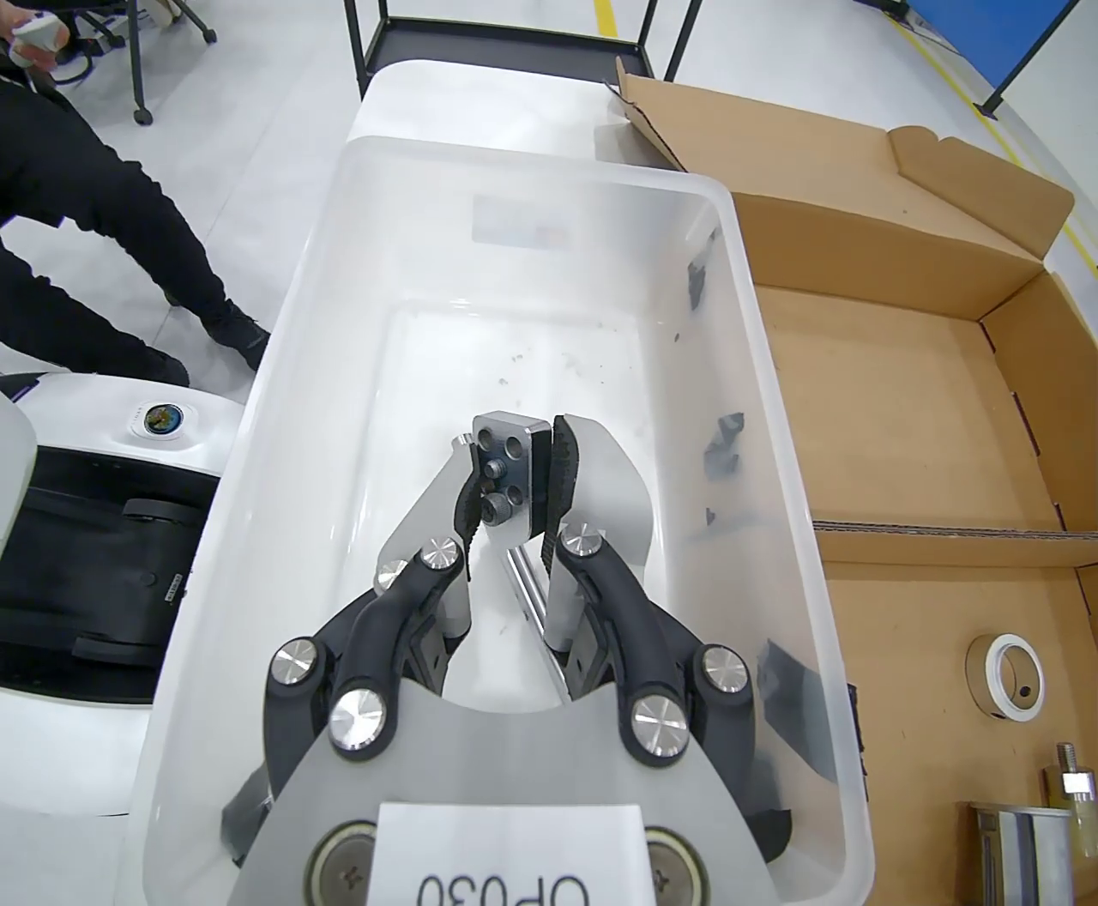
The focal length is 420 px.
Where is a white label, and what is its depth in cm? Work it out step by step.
Pixel: (510, 850)
Edge pixels: (373, 854), (648, 854)
Span in the image = 648 - 373 = 275 px
True span ≈ 3.2 cm
Depth = focal length * true span / span in the image = 420 * 3.2 / 275 = 4.9 cm
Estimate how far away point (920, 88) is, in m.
2.038
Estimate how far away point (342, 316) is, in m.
0.213
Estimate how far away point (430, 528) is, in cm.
9.7
